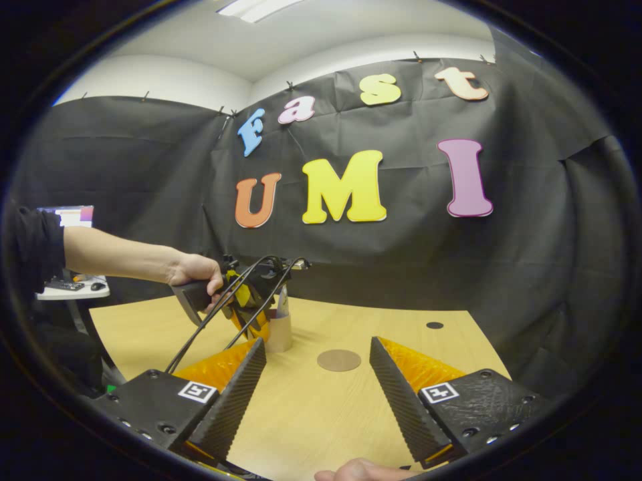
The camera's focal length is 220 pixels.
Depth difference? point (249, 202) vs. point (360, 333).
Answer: 571 mm
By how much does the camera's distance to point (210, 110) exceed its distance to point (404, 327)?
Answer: 708 mm
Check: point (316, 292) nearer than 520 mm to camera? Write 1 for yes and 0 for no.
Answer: 0
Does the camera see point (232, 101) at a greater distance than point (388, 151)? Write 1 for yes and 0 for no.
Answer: 1
